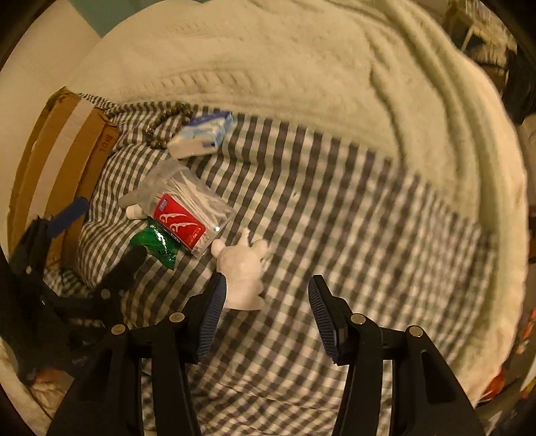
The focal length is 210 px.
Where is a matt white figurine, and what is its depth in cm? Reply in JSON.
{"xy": [239, 262], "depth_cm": 17.4}
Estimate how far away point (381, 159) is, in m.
0.182
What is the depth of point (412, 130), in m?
0.185
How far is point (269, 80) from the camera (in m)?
0.210
